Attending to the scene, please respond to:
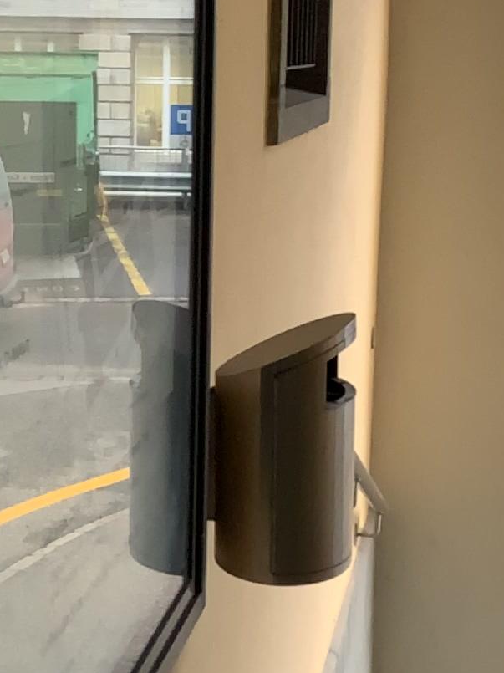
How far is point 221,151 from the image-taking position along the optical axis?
177 cm

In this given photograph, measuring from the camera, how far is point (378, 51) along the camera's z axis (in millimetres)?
3976

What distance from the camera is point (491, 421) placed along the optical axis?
417 cm

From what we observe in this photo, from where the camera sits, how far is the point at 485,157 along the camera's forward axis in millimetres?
3984

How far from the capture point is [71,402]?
1.09 m

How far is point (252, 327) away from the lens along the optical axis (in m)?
2.06

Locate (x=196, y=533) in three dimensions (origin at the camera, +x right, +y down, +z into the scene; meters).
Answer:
(-0.07, 0.23, 1.60)

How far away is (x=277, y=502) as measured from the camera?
1677 millimetres

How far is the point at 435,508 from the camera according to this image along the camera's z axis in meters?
4.23

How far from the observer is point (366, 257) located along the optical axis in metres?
3.32

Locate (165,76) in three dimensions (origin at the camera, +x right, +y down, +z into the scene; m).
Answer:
(-0.09, -0.26, 1.30)
